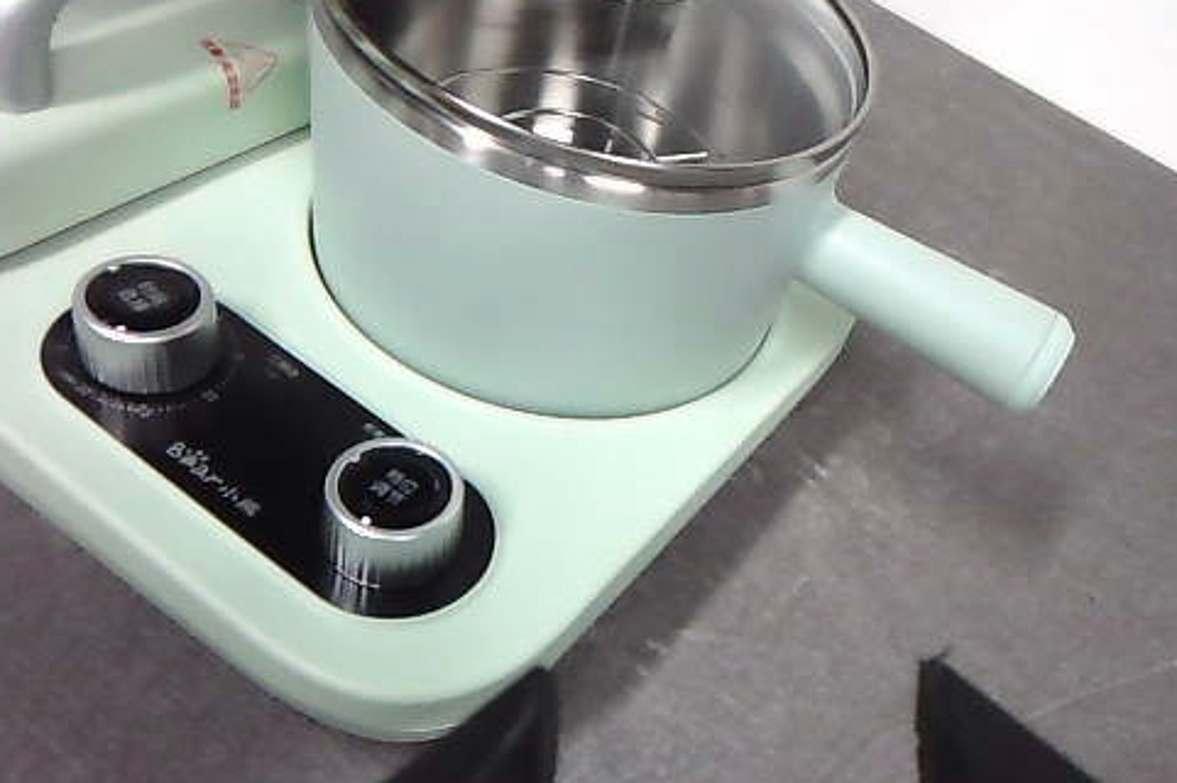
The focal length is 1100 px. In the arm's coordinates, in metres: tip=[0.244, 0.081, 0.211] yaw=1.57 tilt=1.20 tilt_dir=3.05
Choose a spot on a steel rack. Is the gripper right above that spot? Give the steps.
Steel rack: at (571, 111)
Spot straight below the gripper: below the image
Error right in the image: about -0.038 m
Error up in the image: about 0.271 m
Image right, in the arm's axes = (cos(yaw), sin(yaw)) = (cos(1.57), sin(1.57)) = (0.001, 1.000)
Image up, in the arm's axes = (-sin(yaw), cos(yaw)) = (-1.000, 0.001)
Move = error right * image right + error up * image up = -0.038 * (0.001, 1.000) + 0.271 * (-1.000, 0.001) = (-0.271, -0.038) m
Goal = tip + move = (0.244, 0.081) + (-0.271, -0.038) = (-0.027, 0.043) m
Length of the move = sqrt((-0.271)^2 + (-0.038)^2) = 0.274 m
Lined up (within 0.02 m)? 0.274 >= 0.02, so no
